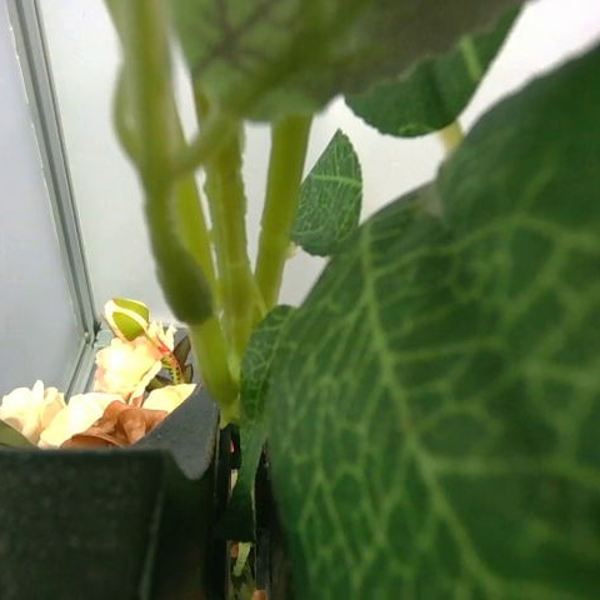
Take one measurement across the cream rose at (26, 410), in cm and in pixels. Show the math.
Physical size ~ 2.5 cm
Endpoints: (13, 428), (43, 388)
Size in pixels = sqrt((43 - 13)**2 + (428 - 388)**2) = 50 px
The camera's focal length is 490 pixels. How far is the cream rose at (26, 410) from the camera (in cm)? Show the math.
Distance from the camera = focal length * physical size / size in pixels = 490 * 2.5 / 50 = 24.5 cm
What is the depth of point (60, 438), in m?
0.231
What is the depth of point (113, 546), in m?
0.030
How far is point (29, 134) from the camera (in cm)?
67.6
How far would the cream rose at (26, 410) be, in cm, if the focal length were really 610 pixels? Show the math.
Distance from the camera = focal length * physical size / size in pixels = 610 * 2.5 / 50 = 30.5 cm
